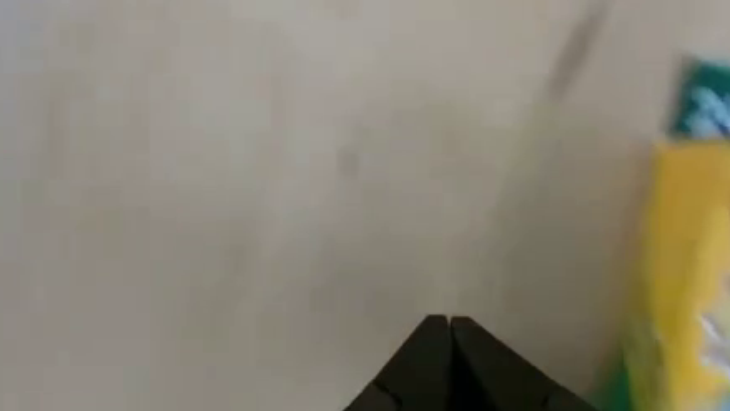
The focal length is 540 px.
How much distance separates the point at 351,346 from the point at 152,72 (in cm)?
7.5

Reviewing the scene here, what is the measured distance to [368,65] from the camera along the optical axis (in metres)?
0.119

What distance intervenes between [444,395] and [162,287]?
0.254 feet

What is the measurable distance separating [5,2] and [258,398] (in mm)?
102

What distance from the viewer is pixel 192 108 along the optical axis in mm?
121

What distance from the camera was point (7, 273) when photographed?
12.3 cm

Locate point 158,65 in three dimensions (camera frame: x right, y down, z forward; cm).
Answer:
(-4.4, -3.0, 12.1)

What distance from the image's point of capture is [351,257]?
0.398ft

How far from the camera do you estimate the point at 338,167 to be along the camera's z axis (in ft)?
0.395

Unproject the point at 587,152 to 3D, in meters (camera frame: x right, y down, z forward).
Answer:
(0.050, -0.012, 0.119)

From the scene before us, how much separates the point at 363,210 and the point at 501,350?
4.8 cm

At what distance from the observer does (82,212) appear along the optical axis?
122mm

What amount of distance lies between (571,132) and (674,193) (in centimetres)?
2.6

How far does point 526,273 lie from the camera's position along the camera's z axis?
0.120 meters

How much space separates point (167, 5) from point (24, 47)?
1.27 inches

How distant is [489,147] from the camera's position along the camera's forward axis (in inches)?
4.70

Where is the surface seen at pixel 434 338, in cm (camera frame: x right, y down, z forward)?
(1.2, 2.3, 9.0)

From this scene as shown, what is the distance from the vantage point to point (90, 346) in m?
0.123
